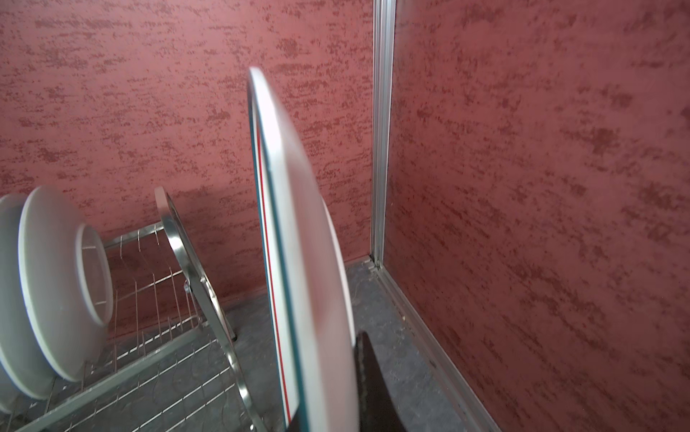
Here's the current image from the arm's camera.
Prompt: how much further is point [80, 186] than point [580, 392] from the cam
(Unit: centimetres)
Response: roughly 14.2 centimetres

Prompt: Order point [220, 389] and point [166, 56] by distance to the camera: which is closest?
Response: point [166, 56]

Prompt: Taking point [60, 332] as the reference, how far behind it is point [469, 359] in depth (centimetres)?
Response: roughly 29.3 centimetres

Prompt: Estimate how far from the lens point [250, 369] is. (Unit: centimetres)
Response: roughly 53.9 centimetres

